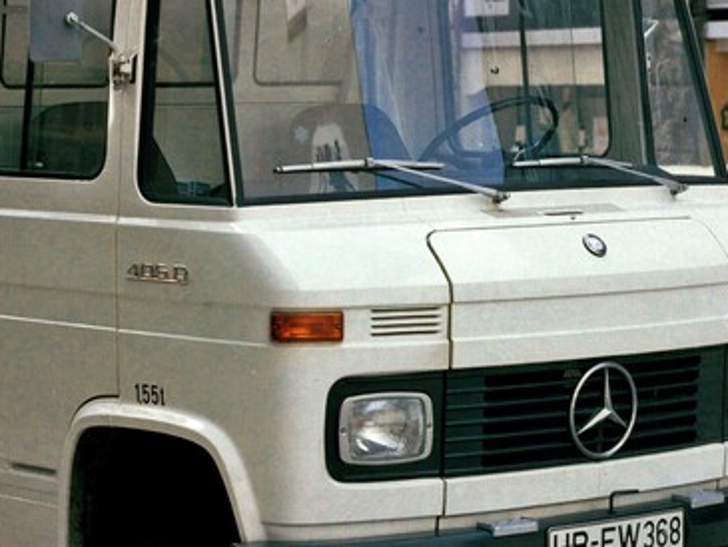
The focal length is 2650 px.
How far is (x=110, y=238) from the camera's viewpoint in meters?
7.51

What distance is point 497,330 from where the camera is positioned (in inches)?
286

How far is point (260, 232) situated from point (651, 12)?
5.89 feet

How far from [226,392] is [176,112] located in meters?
0.81

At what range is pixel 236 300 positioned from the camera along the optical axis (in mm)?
7082

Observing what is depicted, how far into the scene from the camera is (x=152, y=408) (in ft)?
24.2

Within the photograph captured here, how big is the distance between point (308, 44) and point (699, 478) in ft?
5.76

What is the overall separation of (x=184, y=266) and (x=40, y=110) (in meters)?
0.84

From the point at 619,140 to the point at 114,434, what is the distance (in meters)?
1.77

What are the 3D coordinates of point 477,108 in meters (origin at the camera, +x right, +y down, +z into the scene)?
(0.33, -0.47, 7.60)

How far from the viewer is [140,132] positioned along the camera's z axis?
24.4 feet

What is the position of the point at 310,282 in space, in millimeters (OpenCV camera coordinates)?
(-142, 24, 6982)

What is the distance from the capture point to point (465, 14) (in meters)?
7.63

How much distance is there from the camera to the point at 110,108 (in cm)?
752

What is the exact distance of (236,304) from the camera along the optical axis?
7082mm

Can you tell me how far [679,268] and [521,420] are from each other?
0.71 metres

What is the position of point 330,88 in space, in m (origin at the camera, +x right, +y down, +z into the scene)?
(-0.09, -0.51, 7.36)

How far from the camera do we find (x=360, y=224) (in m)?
7.22
